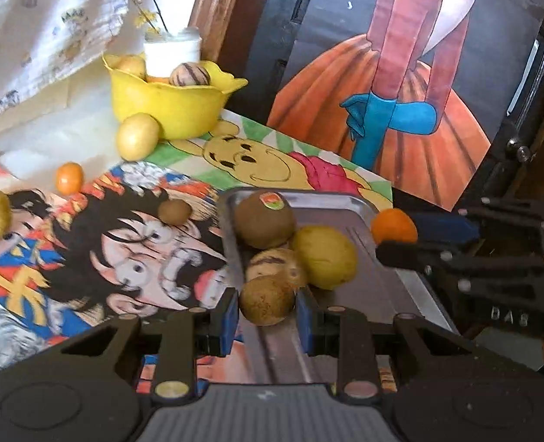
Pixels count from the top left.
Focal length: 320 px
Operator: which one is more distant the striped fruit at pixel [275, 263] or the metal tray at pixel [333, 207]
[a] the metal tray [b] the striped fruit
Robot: a
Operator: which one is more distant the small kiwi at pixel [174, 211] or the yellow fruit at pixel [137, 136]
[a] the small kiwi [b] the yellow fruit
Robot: b
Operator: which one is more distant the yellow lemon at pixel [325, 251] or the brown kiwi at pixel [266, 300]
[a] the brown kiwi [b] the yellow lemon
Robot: b
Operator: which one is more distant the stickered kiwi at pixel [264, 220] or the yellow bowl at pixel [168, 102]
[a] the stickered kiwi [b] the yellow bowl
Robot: b
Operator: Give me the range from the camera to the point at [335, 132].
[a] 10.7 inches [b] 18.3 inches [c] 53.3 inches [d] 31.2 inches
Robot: d
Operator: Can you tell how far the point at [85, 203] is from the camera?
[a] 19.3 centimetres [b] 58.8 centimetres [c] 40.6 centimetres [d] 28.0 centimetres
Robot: d
